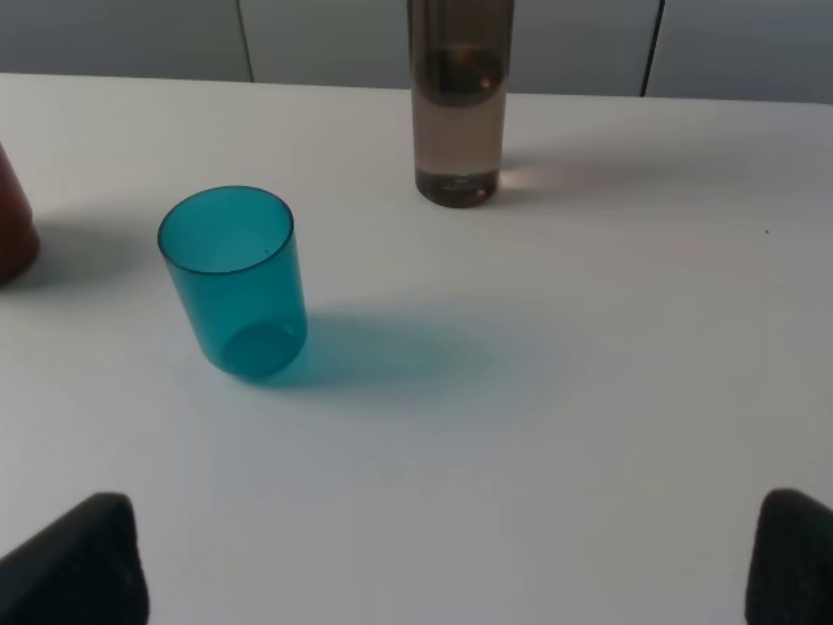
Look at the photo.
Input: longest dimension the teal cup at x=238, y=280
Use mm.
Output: It's 111 millimeters long.
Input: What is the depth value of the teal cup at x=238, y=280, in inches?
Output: That's 15.6 inches.
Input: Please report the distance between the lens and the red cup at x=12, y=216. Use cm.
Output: Roughly 50.4 centimeters from the viewpoint.
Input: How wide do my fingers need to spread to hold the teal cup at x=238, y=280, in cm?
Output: Around 6.4 centimeters across.
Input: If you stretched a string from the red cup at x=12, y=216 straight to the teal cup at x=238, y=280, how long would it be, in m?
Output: I get 0.202 meters.
